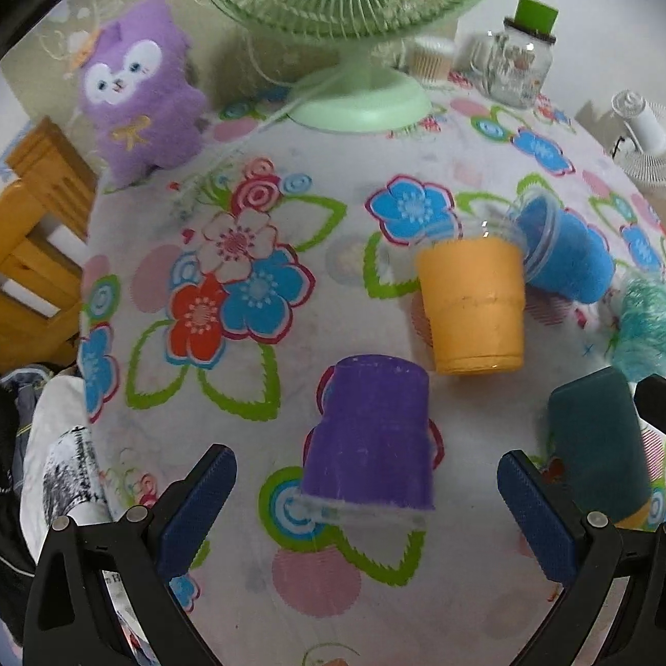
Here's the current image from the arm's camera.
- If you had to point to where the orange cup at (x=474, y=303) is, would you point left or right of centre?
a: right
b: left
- a
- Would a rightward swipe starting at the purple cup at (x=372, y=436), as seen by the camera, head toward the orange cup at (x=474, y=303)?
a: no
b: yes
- b
